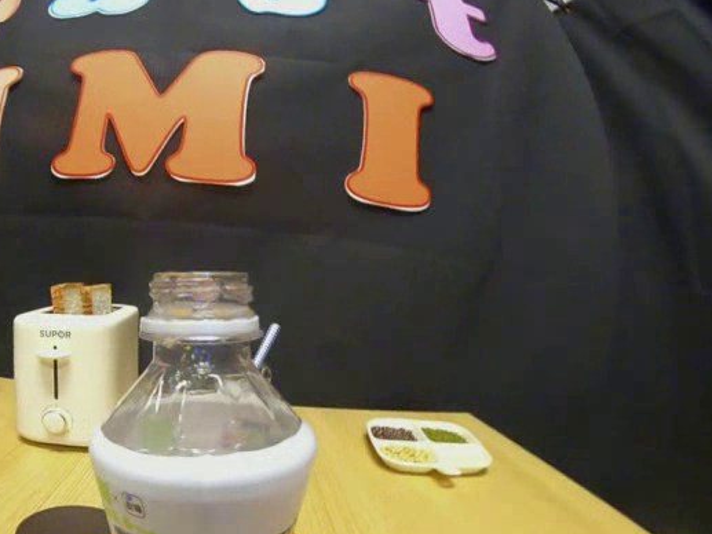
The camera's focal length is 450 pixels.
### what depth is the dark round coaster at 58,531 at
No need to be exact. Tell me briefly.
It's about 20 cm away.

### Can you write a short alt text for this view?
An uncapped bottle stands on a table near a toaster holding bread and a sectioned dish, with large letters on the dark backdrop behind.

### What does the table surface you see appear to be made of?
Light wood or wood-look laminate

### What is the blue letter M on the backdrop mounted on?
The M is orange; it's on black fabric.

